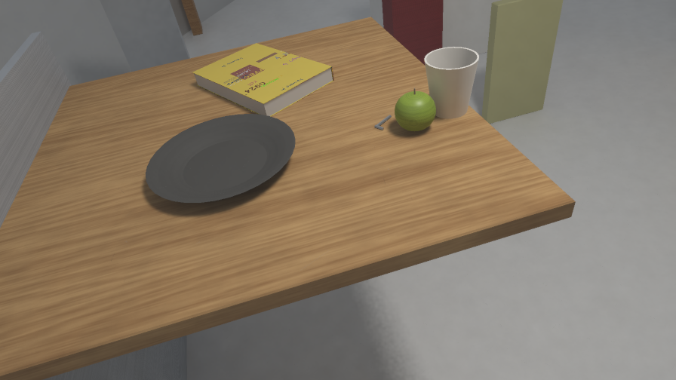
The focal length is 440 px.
Camera-wise, the spot at pixel (195, 118) or the plate at (220, 158), which is closer?
plate at (220, 158)
The cup at (451, 81) to the spot at pixel (536, 45), how far in centimeters? A rough figure will do.
148
Who is nearer to the camera, the cup at (451, 81) or the book at (264, 78)?
cup
Need depth of the spot at pixel (449, 53) from the camera. Report lengths in centimeters. A rough figure will do.
71
